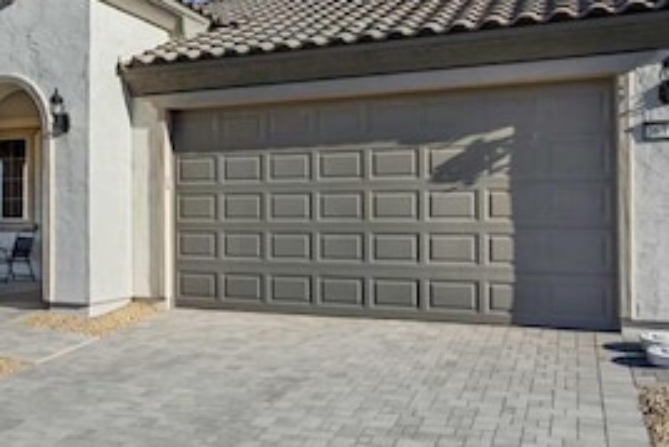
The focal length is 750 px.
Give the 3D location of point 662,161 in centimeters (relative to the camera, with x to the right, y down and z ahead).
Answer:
(357, -68, 924)

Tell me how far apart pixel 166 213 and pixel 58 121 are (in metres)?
2.06

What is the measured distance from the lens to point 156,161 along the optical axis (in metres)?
11.0

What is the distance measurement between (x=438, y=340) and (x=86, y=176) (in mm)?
5132

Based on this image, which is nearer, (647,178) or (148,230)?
(647,178)

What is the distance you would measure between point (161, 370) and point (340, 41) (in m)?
4.96

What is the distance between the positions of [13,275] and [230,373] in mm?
9475

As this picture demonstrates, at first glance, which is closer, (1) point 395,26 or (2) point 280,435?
(2) point 280,435

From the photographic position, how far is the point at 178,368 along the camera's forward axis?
7.71 m

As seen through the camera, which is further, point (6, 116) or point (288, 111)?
point (6, 116)

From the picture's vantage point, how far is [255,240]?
10.8 meters

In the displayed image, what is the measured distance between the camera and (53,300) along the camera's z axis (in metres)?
10.1

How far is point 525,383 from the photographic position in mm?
7326

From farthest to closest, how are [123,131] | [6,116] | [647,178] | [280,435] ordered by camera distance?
[6,116] → [123,131] → [647,178] → [280,435]

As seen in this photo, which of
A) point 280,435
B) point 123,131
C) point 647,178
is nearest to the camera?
point 280,435

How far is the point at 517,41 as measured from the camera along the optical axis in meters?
9.59

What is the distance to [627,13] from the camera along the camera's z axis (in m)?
9.16

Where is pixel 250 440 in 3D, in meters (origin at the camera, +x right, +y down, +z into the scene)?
(-0.64, 1.65, 5.64)

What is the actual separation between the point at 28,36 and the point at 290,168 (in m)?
4.33

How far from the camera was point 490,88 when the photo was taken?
992cm

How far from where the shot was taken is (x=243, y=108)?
1091cm

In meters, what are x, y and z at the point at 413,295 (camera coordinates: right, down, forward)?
(0.97, 0.95, 10.17)

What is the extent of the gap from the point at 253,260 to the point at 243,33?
3.67 meters
